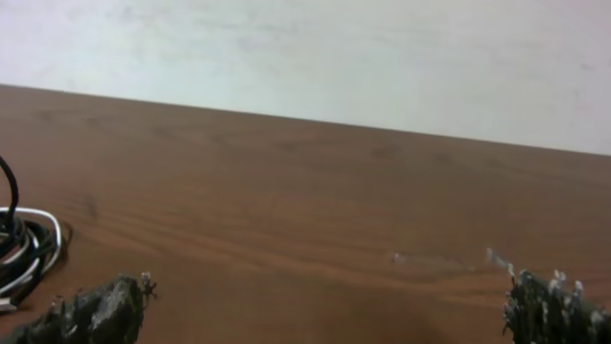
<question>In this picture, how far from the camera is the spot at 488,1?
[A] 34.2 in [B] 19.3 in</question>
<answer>B</answer>
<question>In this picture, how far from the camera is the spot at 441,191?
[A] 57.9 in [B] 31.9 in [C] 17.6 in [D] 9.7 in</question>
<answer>C</answer>
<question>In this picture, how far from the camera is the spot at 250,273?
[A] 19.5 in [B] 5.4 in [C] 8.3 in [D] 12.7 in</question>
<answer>D</answer>
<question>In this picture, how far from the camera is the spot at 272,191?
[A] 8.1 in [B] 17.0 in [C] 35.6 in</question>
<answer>B</answer>
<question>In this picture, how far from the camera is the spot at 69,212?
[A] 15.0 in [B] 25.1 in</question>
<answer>A</answer>
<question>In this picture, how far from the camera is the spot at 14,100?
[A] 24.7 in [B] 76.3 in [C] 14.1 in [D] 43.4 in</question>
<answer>A</answer>
